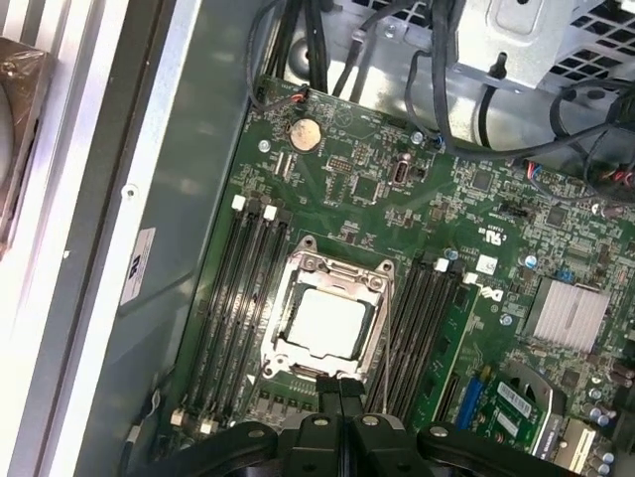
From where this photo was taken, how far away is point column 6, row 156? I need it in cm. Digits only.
27.0

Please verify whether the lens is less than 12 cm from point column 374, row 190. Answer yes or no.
no

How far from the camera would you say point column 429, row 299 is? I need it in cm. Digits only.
27.2

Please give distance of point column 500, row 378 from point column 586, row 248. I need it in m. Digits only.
0.113

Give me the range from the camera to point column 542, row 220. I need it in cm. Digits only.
27.4

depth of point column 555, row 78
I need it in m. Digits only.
0.273

